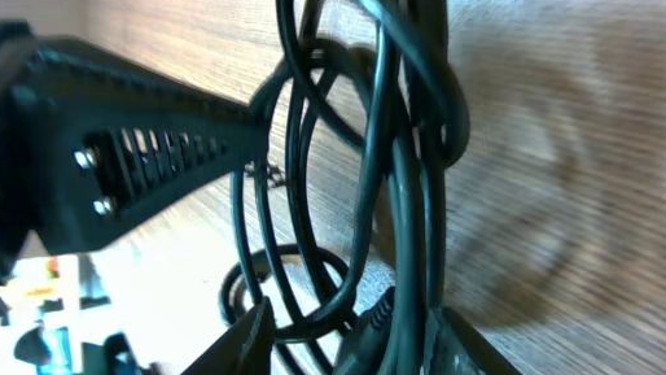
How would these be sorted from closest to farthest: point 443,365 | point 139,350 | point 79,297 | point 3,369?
point 443,365 < point 139,350 < point 79,297 < point 3,369

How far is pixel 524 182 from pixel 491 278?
38mm

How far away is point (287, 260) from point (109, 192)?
0.127m

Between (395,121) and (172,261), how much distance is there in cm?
38.8

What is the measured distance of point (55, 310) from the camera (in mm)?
2002

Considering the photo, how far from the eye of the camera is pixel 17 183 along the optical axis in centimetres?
13.0

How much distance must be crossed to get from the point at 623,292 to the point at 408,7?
3.96 inches

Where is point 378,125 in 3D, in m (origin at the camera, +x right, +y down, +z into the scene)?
(0.012, -0.016, 0.104)

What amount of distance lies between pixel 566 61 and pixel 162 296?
1.534ft

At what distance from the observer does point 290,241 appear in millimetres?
254

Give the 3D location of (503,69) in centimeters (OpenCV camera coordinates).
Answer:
(5.8, -4.0, 13.8)

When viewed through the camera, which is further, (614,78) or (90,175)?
(90,175)

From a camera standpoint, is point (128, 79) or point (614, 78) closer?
point (614, 78)

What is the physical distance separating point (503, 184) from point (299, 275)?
142 mm

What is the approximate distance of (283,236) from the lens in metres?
0.260

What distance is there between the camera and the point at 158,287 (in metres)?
0.488

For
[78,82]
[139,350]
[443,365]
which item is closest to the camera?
[443,365]

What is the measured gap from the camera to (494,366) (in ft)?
0.214

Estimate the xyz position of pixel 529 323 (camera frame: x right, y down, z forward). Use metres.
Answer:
(0.067, 0.046, 0.141)

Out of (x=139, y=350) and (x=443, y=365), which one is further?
(x=139, y=350)

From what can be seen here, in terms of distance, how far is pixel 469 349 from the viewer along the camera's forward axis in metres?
0.071

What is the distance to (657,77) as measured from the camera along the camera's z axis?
0.342 feet

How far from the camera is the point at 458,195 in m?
0.158
